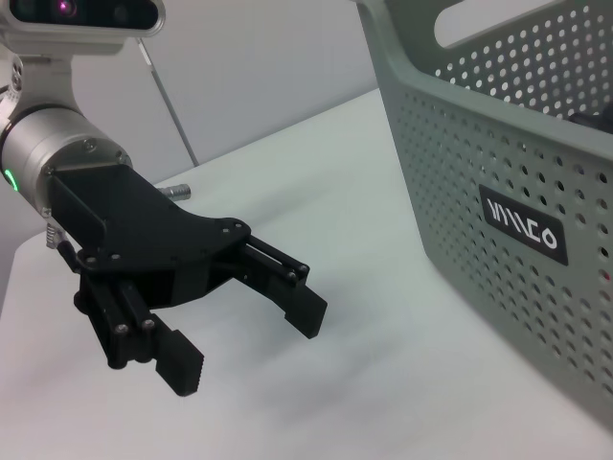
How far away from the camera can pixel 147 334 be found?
0.208m

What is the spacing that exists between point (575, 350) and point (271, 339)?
20.2cm

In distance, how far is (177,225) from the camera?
270mm

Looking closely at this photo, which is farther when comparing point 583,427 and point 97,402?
point 97,402

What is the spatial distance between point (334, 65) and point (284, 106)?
0.083m

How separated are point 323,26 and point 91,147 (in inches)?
19.13

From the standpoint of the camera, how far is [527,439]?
277mm

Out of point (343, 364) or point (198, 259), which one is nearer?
point (198, 259)

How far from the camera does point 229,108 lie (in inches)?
28.48

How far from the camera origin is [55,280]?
591mm

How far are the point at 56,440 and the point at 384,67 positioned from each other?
316 millimetres

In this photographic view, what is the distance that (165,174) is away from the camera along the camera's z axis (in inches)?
28.79

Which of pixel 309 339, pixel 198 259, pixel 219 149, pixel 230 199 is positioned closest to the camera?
pixel 198 259

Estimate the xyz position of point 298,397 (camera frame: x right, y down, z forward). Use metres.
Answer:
(-0.008, 0.098, 0.348)

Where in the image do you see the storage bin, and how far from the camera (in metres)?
(499, 143), 0.238 metres

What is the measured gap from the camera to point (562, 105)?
1.436 feet

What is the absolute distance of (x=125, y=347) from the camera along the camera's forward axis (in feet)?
0.682

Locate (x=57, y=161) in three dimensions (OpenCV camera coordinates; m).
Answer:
(-0.127, -0.036, 0.292)
